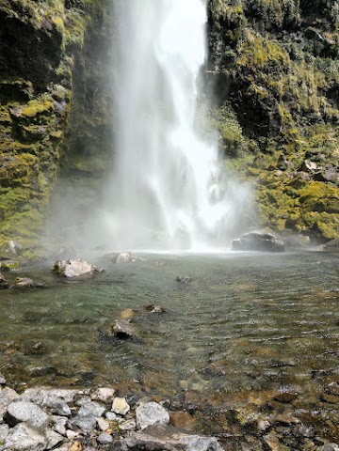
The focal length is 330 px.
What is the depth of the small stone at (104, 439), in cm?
323.0
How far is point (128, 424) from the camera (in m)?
3.486
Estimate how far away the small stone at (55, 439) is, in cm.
315.3
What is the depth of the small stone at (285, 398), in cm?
394.3
